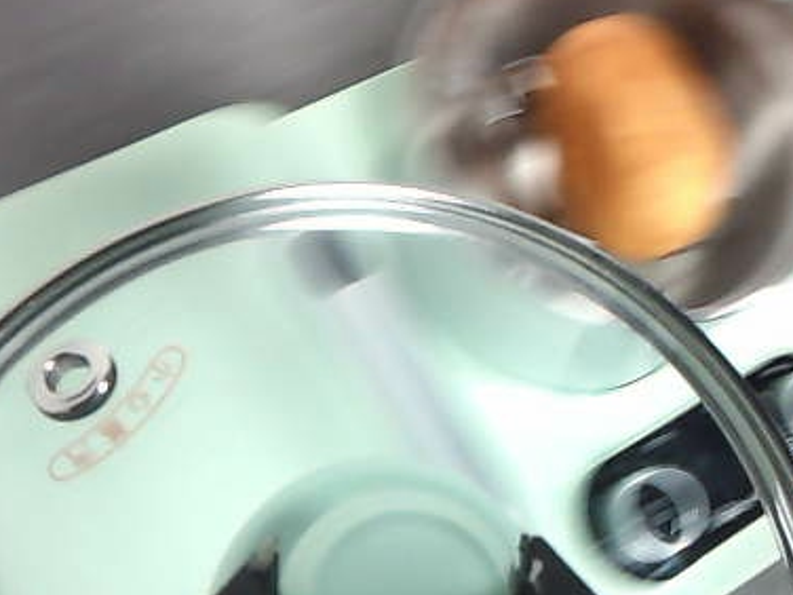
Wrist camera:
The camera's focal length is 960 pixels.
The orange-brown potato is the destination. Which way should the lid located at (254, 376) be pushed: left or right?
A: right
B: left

A

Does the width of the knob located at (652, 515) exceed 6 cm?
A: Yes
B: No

B

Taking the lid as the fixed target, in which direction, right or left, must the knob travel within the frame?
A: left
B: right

A

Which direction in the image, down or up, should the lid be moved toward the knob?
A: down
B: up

A

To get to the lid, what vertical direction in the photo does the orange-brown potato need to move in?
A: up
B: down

B

